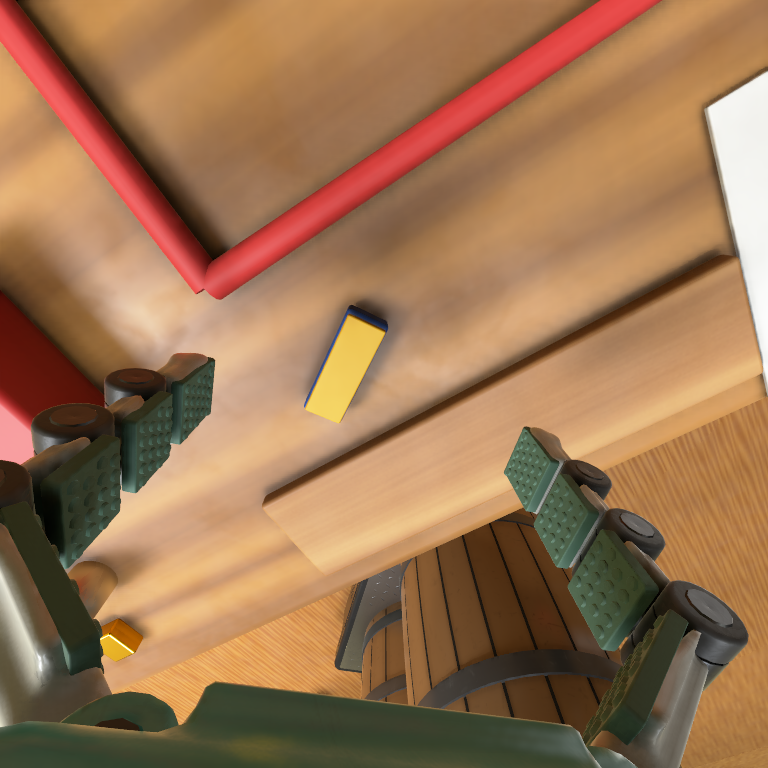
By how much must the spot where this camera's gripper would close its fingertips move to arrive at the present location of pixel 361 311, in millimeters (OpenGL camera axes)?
(-6, 49, -44)

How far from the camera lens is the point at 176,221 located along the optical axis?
17.2 centimetres

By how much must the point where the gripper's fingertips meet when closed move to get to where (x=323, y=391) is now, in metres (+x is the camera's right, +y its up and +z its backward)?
(-0.026, 0.009, -0.051)

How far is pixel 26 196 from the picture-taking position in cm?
17.6

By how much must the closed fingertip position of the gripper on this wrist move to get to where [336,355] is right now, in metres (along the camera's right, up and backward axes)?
(-0.018, 0.027, -0.043)

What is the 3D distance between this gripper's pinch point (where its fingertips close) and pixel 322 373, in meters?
0.057

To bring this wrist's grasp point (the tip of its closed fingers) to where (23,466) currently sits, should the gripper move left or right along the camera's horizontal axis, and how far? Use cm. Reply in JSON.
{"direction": "left", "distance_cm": 6.4}

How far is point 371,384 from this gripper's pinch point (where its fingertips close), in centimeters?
6.9

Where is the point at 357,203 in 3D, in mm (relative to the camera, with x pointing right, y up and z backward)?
(-11, 78, -169)

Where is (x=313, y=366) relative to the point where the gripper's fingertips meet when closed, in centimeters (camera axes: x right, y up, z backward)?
(-3.3, 2.3, -6.2)

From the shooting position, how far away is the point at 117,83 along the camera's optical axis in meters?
0.161

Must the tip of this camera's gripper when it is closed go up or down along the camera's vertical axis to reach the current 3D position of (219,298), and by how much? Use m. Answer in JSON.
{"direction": "up", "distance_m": 0.054}

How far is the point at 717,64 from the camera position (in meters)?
0.163

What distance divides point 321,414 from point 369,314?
0.188ft

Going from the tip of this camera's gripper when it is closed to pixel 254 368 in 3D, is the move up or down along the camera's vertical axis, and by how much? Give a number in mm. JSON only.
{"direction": "up", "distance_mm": 22}

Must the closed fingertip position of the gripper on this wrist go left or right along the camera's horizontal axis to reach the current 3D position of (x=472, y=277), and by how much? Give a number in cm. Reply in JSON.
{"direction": "right", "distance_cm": 4.9}

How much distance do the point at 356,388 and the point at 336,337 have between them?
2.8cm

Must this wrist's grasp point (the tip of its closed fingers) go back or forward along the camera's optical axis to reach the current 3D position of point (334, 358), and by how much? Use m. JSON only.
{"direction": "forward", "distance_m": 0.044}

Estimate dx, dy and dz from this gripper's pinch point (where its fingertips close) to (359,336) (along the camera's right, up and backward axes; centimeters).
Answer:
(-0.7, 3.6, -4.0)

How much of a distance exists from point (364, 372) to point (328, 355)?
0.066 ft
